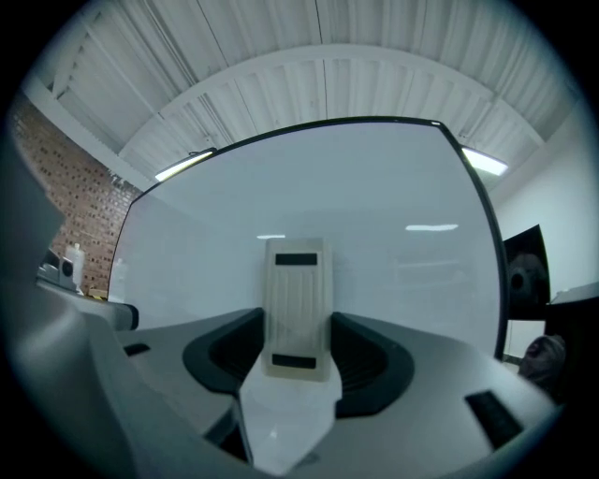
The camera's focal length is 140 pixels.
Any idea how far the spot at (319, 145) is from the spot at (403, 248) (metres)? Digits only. 0.186
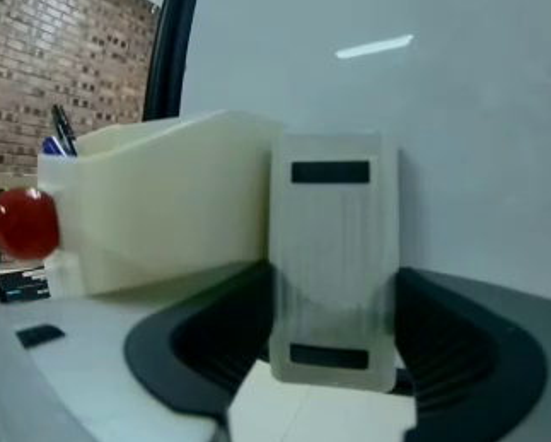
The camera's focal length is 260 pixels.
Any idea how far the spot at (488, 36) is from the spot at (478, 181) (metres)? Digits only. 0.069
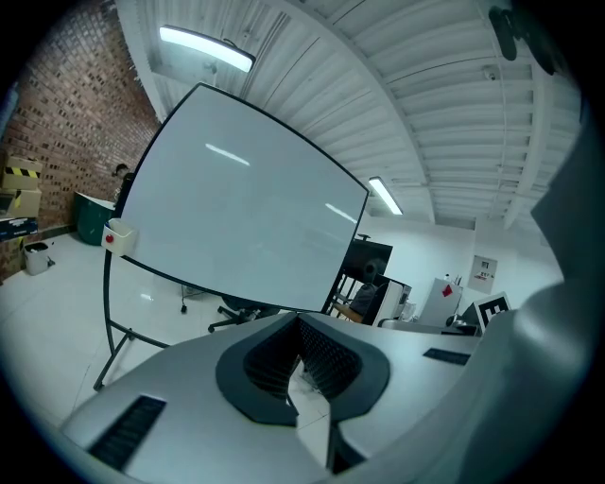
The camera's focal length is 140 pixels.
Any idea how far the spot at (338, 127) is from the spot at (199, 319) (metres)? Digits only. 3.057
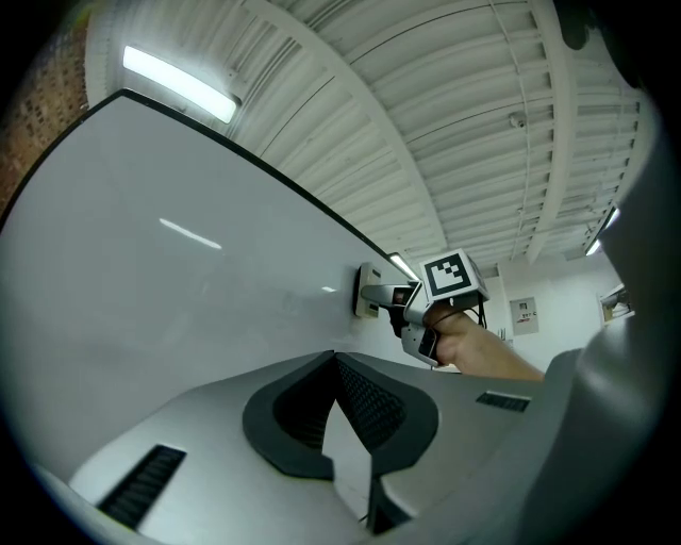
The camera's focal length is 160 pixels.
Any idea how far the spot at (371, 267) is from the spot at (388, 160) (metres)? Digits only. 1.432
